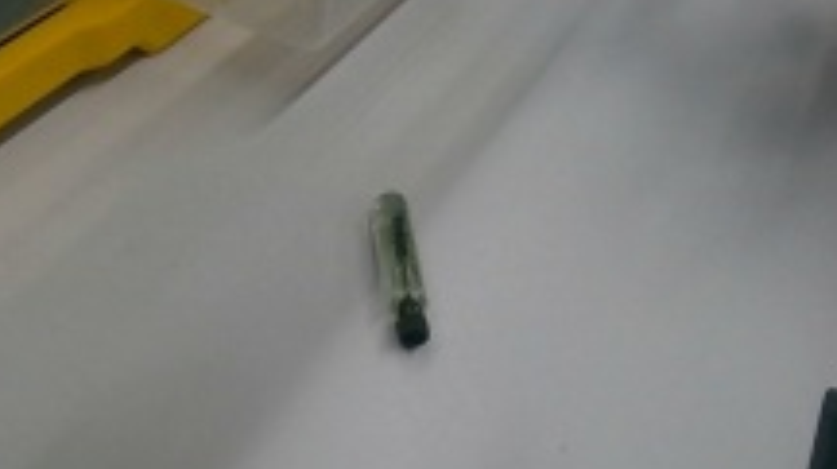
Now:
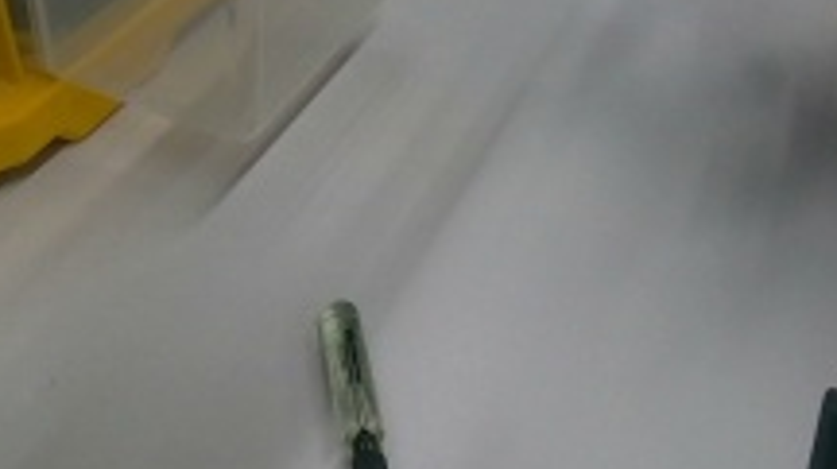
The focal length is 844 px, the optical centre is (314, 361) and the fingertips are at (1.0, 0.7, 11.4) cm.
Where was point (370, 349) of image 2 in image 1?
[416, 234]
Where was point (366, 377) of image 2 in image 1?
[412, 255]
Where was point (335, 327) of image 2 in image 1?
[385, 214]
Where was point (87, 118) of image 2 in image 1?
[165, 32]
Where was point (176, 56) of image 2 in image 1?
out of view
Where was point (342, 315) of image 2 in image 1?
[392, 205]
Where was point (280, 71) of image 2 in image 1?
out of view
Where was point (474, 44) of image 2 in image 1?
out of view
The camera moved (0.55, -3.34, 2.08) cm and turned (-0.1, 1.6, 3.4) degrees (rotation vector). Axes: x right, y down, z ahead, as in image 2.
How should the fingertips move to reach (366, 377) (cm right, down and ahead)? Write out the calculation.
Match in image 1: (412, 255)
Lens distortion: small
Corrected for the turn = (412, 255) rotated by (0.1, -1.6, -3.4) degrees = (382, 249)
Shift in y = 249 - 377 = -128 px
Pixels from centre = 249 - 361 = -112 px
Depth = (focal length × move down - pixels from centre × move ahead) / shift = (844 × (-3.34) - (-112) × 2.08) / (-128) = (-2818.96 - (-232.96)) / (-128) = -2586 / (-128) = 20.2 cm
Right of the camera = (x - centre x) × depth / focal length = (366 - 314) × 20.2 / 844 = 1.2 cm
Down from the camera = (y - centre y) × depth / focal length = (377 - 361) × 20.2 / 844 = 0.4 cm
Offset = (right, down, depth) - fingertips = (1.2, 0.4, 20.2) - (1.0, 0.7, 11.4) = (0.2, -0.3, 8.8) cm
If I closed now, would that point be between the fingertips? no
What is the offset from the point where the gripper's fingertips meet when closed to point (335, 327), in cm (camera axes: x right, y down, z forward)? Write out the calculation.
Match in image 1: (385, 214)
Lens distortion: small
Corrected for the turn = (385, 214) rotated by (0.1, -1.6, -3.4) degrees = (352, 210)
Shift in y = 210 - 327 = -117 px
Pixels from centre = 210 - 361 = -151 px
Depth = (focal length × move down - pixels from centre × move ahead) / shift = (844 × (-3.34) - (-151) × 2.08) / (-117) = (-2818.96 - (-314.08)) / (-117) = -2504.88 / (-117) = 21.4 cm
Right of the camera = (x - centre x) × depth / focal length = (335 - 314) × 21.4 / 844 = 0.5 cm
Down from the camera = (y - centre y) × depth / focal length = (327 - 361) × 21.4 / 844 = -0.9 cm
Offset = (right, down, depth) - fingertips = (0.5, -0.9, 21.4) - (1.0, 0.7, 11.4) = (-0.5, -1.6, 10.0) cm
If I closed now, would that point be between the fingertips? no
